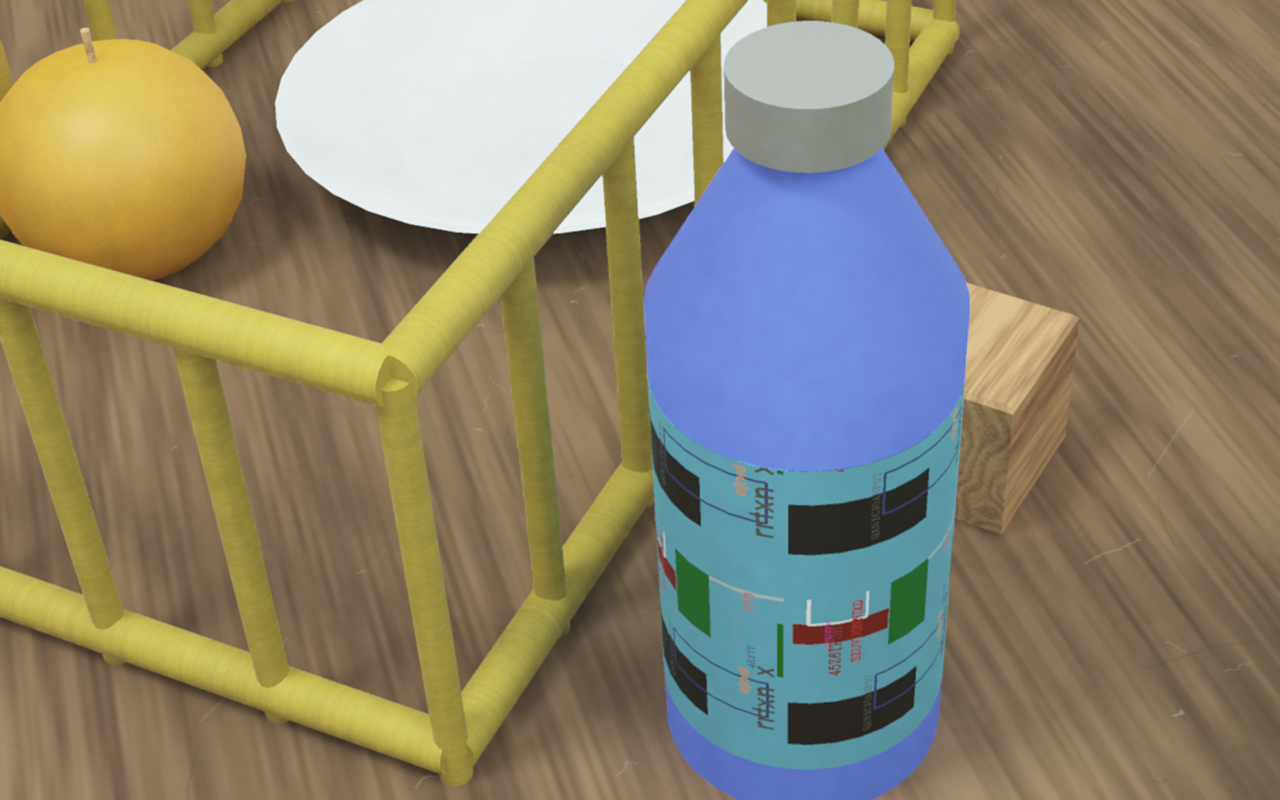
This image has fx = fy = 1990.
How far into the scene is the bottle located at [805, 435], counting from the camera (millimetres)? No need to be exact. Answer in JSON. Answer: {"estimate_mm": 365}
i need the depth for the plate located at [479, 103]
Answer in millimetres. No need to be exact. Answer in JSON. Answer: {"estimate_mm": 660}
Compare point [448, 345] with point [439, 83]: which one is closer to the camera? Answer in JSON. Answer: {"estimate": "point [448, 345]"}
